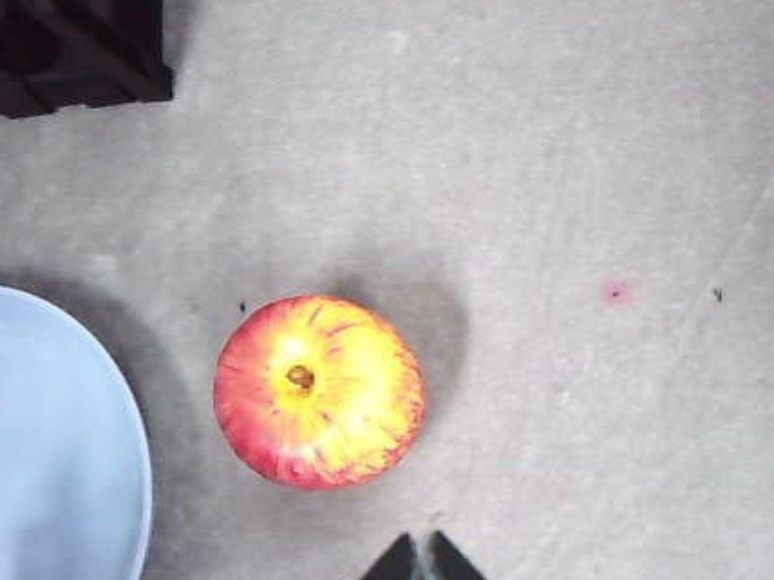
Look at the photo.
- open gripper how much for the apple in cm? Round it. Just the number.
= 8
